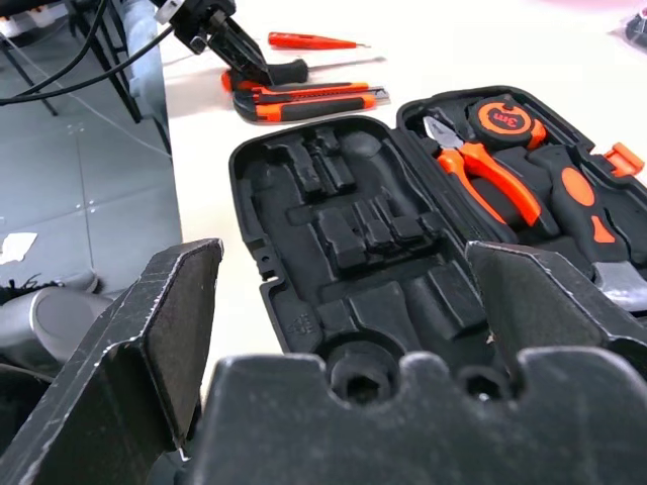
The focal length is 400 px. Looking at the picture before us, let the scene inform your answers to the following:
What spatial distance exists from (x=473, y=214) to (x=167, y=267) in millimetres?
245

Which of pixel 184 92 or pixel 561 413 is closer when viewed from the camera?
pixel 561 413

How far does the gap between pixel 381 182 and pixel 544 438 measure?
0.28m

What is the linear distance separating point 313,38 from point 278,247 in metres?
0.29

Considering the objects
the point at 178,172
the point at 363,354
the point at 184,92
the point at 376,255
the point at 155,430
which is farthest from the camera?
the point at 184,92

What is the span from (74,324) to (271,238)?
0.26 metres

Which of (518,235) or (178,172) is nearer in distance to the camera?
(518,235)

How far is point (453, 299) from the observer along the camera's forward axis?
0.25m

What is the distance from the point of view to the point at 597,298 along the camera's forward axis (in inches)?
2.51

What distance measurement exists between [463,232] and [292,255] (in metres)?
0.12

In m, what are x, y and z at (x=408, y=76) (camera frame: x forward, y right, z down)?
(0.425, 0.094, -0.171)

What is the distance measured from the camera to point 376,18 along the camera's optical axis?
51.2 cm

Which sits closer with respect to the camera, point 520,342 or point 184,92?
point 520,342

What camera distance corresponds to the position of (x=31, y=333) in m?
0.37

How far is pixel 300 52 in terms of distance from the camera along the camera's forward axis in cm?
45.9

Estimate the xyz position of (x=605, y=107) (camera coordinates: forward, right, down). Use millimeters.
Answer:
(385, 274, -125)

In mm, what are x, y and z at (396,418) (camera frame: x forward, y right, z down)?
(44, 8, 20)

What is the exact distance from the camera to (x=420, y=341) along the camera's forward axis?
22.9 cm

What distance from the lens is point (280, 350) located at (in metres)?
0.25

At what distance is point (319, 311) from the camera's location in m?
0.24

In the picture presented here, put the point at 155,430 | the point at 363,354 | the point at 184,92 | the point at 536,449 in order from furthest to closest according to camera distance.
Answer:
the point at 184,92 → the point at 363,354 → the point at 155,430 → the point at 536,449

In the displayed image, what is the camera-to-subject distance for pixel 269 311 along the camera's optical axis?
23.3 cm

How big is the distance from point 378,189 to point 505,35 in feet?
1.06
